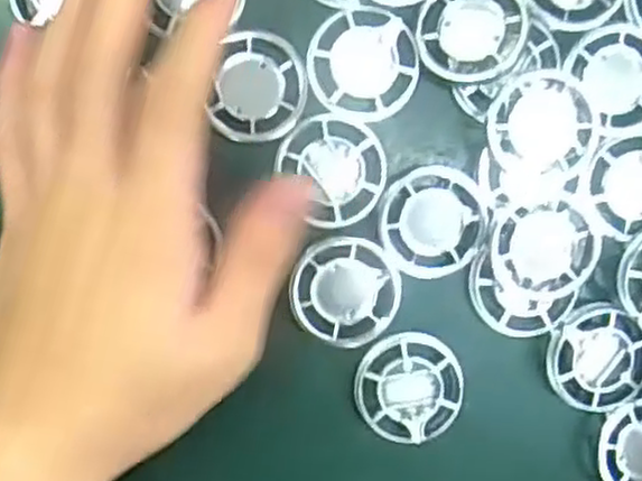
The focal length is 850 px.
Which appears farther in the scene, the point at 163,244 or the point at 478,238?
the point at 478,238

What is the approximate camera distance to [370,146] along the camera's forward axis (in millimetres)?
300

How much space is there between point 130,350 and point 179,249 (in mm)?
34

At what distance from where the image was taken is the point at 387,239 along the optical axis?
302 millimetres

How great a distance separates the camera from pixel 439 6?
299 millimetres

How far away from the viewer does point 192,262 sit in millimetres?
259

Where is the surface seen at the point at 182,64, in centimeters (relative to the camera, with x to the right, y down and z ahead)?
(-4.1, -5.2, 24.9)

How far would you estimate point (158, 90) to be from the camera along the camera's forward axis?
24.9 centimetres

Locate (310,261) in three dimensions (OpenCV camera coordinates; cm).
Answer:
(-0.4, 0.8, 30.1)

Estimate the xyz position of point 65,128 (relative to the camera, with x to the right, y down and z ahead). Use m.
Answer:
(-0.077, -0.034, 0.256)

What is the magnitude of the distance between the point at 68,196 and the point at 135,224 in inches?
0.89

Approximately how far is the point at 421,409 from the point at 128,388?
4.27 inches

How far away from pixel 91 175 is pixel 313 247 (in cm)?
8.4

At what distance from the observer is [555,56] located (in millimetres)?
301

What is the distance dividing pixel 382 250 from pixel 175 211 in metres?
0.081

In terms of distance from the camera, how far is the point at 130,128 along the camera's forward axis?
0.251 metres

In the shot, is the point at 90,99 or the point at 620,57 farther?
the point at 620,57

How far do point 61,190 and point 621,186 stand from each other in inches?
7.60

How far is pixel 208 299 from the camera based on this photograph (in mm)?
264

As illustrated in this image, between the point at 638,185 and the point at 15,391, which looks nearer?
the point at 15,391

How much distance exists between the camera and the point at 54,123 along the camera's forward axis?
25.7 cm
